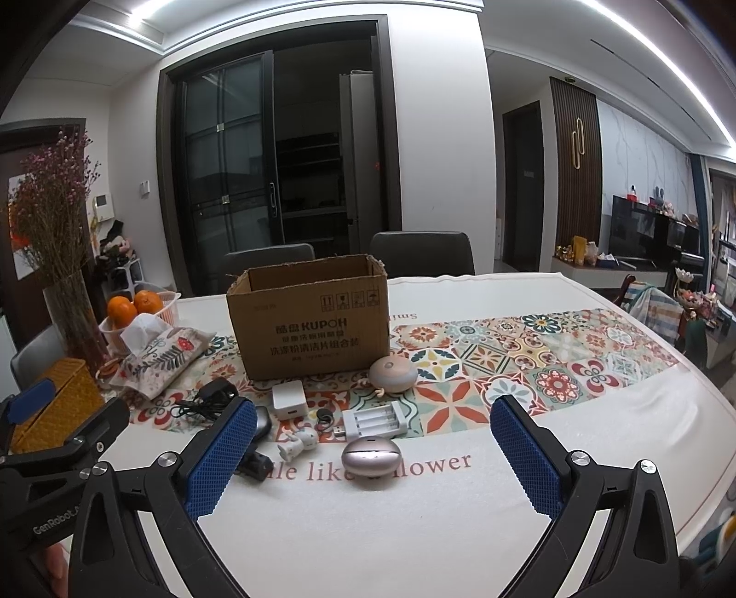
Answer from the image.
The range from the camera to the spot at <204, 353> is 50.7 centimetres.
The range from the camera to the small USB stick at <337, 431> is 32.3 centimetres.
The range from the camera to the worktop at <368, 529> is 21.1 centimetres.
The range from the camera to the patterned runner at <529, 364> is 41.8 centimetres.
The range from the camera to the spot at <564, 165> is 200.1 centimetres.
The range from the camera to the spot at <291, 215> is 330.1 centimetres.
